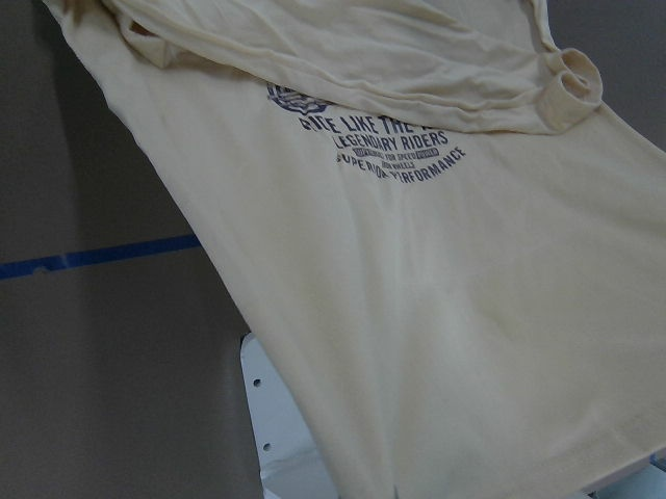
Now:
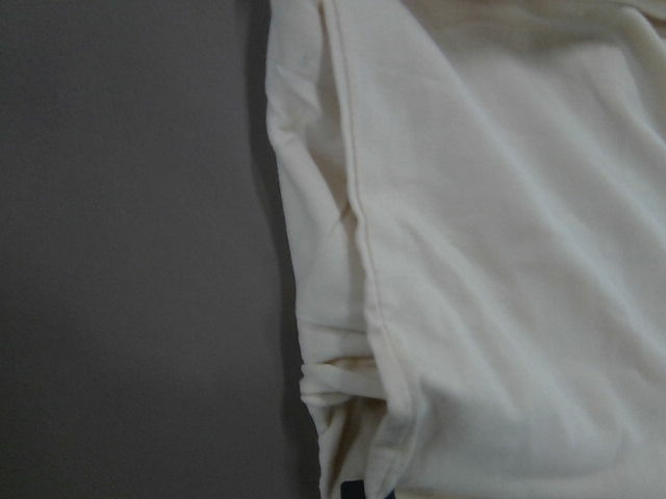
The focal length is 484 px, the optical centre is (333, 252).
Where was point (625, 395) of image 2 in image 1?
[248, 43]
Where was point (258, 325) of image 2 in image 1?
out of view
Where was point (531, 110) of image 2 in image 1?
out of view
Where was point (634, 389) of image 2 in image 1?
[254, 40]
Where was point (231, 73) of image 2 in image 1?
out of view
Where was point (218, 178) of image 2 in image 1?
out of view
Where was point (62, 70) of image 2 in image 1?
out of view
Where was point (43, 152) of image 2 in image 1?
out of view
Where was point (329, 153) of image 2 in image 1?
out of view
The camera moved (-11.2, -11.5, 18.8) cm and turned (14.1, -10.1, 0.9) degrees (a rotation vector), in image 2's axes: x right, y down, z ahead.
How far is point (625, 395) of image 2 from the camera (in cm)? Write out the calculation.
Same point in image 1: (248, 43)
Lens distortion: small
Corrected for the turn = (248, 43) rotated by (-14.1, 10.1, -0.9) degrees = (335, 176)
Shift in x = 335 - 625 = -290 px
Pixels from centre = 335 - 333 = 2 px
Depth = (focal length * move right - pixels from centre * move ahead) / shift = (484 * (-11.2) - 2 * 18.8) / (-290) = (-5420.8 - 37.6) / (-290) = -5458.4 / (-290) = 18.8 cm
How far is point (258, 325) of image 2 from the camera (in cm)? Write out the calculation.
Same point in image 1: out of view, so can't triangulate
Estimated depth: about 16.3 cm
